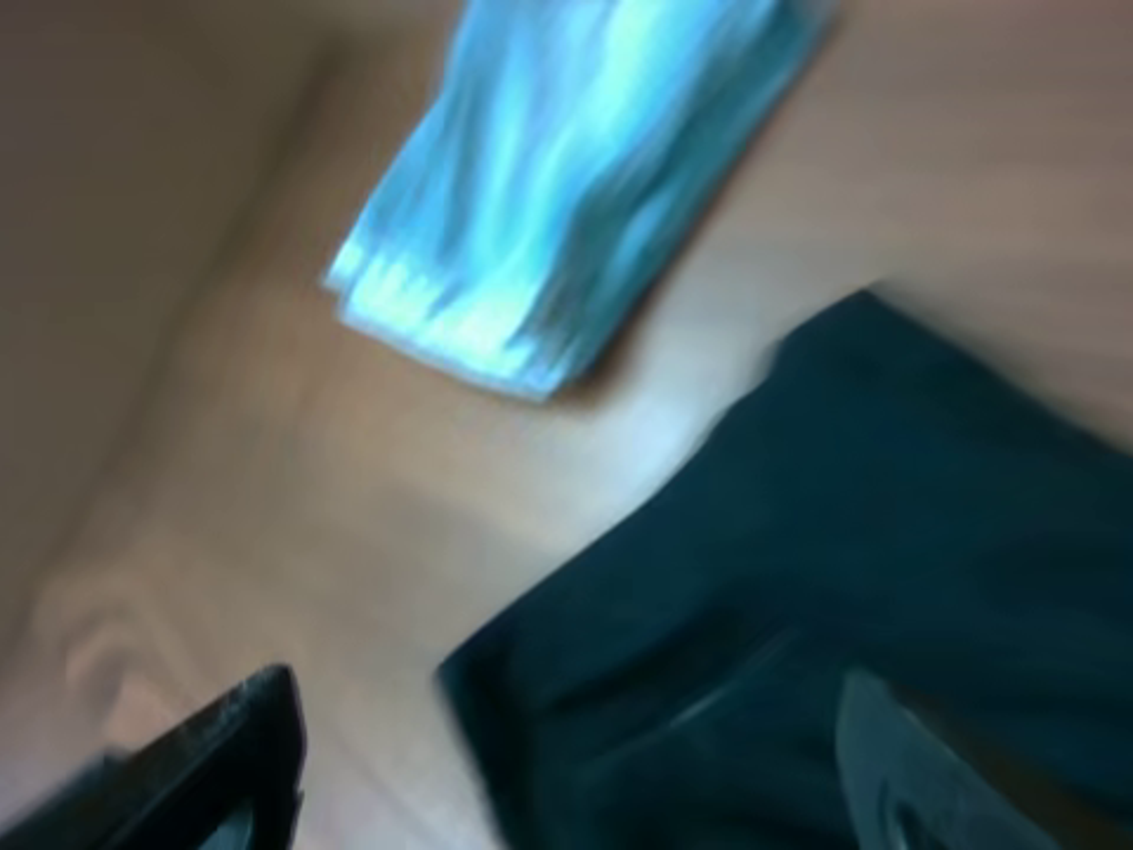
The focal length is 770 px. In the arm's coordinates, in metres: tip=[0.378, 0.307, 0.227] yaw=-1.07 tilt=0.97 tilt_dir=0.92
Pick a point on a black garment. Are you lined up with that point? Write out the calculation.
Black garment: at (902, 530)
Going straight down, the gripper lands at: (916, 748)
Offset right in the picture: about 0.007 m
Offset up in the picture: about 0.080 m
Picture right, in the arm's axes = (cos(yaw), sin(yaw)) = (cos(-1.07), sin(-1.07)) = (0.480, -0.877)
Picture up, in the arm's axes = (-sin(yaw), cos(yaw)) = (0.877, 0.480)
Move = offset right * picture right + offset up * picture up = 0.007 * (0.480, -0.877) + 0.080 * (0.877, 0.480) = (0.074, 0.032) m
Goal = tip + move = (0.378, 0.307) + (0.074, 0.032) = (0.452, 0.339) m
Distance to move = sqrt(0.074^2 + 0.032^2) = 0.081 m
Lined up (within 0.02 m)? 0.081 >= 0.02, so no
